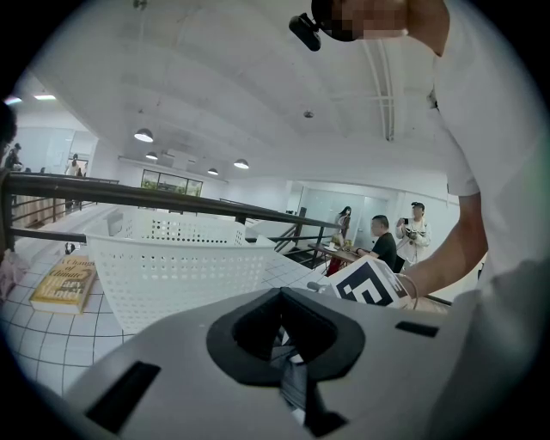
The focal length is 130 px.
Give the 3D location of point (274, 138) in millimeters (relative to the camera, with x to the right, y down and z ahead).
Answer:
(-73, -2850, 4067)

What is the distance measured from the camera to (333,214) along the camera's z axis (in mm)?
4738

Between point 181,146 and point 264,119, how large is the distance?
4.09m

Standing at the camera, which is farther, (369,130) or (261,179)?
(261,179)

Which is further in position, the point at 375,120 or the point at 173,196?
the point at 375,120

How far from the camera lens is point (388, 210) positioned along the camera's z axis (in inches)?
134.99

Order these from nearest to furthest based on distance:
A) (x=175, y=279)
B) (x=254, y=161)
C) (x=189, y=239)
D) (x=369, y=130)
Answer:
1. (x=175, y=279)
2. (x=189, y=239)
3. (x=369, y=130)
4. (x=254, y=161)

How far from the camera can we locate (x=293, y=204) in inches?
214.85

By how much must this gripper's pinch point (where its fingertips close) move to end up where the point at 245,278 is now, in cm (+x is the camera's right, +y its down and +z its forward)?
(-7.0, 6.2, 13.4)

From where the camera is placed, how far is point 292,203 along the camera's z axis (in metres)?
5.46

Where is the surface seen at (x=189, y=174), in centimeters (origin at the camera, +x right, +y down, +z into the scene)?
(-413.8, -224.3, 533.0)

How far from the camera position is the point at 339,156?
3.08 m

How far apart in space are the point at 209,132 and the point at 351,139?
4.62 metres

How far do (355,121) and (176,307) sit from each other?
390.3 centimetres

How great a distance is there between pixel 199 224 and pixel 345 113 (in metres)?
3.56

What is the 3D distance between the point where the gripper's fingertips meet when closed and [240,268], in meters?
0.15

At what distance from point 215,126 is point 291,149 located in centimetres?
268.1

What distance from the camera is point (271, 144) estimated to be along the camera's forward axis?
4.40 meters

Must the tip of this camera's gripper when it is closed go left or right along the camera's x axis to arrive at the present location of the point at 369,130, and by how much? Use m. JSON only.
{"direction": "right", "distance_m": 2.274}

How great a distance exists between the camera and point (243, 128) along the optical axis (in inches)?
142.85

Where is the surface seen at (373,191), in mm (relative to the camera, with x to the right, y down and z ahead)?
(3112, -966, 3589)

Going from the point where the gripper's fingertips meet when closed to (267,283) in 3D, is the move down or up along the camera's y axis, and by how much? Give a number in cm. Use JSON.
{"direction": "down", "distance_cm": 20.5}

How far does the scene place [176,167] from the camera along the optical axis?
4.52 meters

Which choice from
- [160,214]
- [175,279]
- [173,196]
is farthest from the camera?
[173,196]

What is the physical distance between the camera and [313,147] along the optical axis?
3.53m

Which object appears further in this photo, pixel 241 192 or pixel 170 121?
pixel 241 192

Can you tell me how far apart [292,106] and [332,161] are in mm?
1734
